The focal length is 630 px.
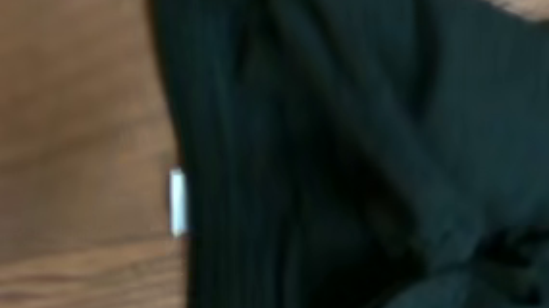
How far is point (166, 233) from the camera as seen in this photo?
0.886 feet

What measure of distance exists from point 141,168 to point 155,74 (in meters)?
0.038

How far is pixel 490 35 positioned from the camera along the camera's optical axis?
0.235 metres

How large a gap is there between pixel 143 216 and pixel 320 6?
4.41 inches

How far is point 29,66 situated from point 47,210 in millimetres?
57

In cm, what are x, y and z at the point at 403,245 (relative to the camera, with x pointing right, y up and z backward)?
(5.2, -3.6, -24.4)

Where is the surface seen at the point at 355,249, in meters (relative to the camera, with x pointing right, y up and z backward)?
(0.035, -0.041, -0.264)

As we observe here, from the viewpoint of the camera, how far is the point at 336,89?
9.31 inches

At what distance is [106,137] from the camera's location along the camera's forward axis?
26.0 cm

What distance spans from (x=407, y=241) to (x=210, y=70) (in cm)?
10.2

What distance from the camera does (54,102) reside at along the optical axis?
256 mm

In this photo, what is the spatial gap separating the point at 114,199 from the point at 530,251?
17.2 cm

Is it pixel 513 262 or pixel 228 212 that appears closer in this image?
pixel 513 262

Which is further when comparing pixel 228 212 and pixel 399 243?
pixel 228 212

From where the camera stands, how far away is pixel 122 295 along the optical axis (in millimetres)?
275

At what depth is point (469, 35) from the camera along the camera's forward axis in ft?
0.766

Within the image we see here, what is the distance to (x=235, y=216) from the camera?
266mm

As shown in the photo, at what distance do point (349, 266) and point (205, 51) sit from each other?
0.106 metres

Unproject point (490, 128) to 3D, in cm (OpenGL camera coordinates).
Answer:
(8.6, 1.1, -24.2)

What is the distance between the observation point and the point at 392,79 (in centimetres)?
23.9

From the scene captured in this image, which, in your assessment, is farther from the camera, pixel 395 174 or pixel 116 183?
pixel 116 183
